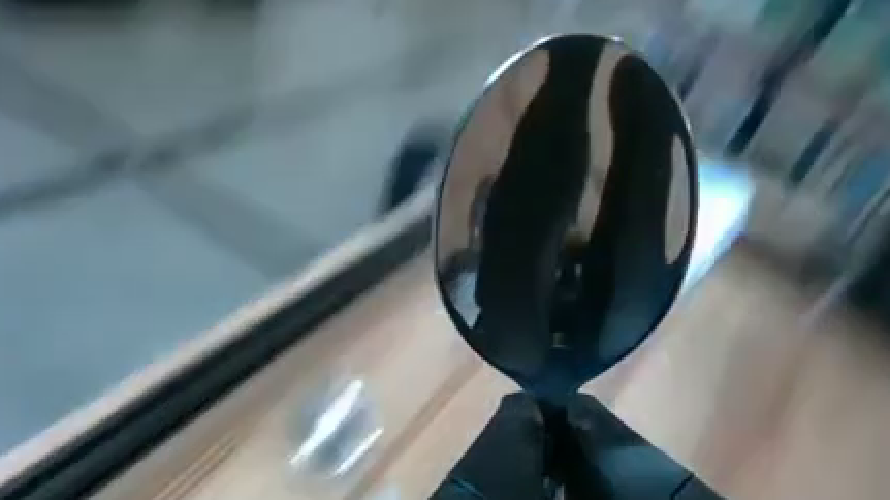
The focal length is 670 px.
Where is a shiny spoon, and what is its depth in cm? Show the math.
Location: (568, 207)
Edge pixels: (456, 326), (673, 96)
Span in the image = sqrt((673 - 456)**2 + (326 - 96)**2) = 316 px
True span ~ 4.4 cm
Depth = focal length * true span / span in the image = 670 * 4.4 / 316 = 9.3 cm
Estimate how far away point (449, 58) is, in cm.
306.4
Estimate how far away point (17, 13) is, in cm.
243.0
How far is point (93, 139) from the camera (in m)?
2.00
